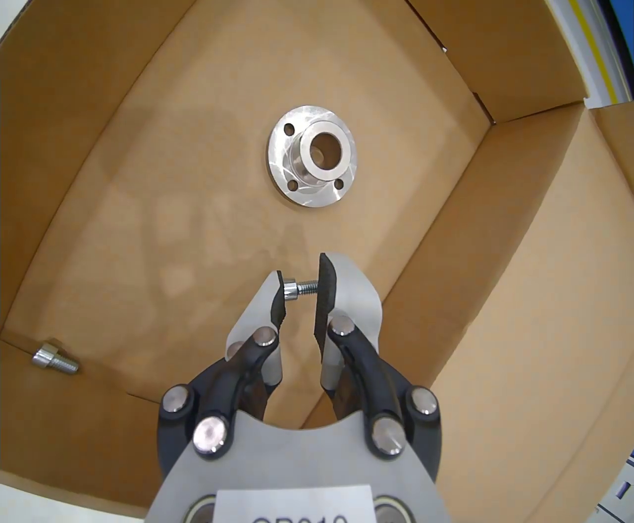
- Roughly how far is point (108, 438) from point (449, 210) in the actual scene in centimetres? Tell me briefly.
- Just about 24.8 cm.
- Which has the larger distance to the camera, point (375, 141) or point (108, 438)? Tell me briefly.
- It's point (375, 141).
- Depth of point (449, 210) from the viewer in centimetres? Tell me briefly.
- About 17.4 cm.
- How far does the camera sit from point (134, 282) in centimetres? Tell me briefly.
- Roughly 13.5 cm.
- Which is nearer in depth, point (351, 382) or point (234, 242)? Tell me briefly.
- The closer one is point (351, 382).
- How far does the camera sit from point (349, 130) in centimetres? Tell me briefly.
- I'd say 14.5 cm.
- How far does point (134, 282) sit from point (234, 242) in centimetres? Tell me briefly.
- Around 5.9 cm, point to point.
